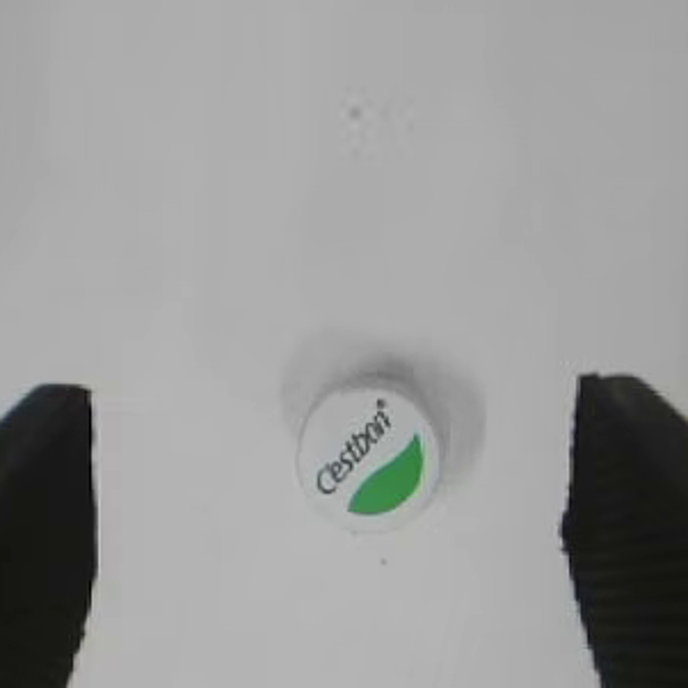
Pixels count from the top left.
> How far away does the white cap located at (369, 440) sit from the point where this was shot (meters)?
0.230
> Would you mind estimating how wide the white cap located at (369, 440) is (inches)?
1.2
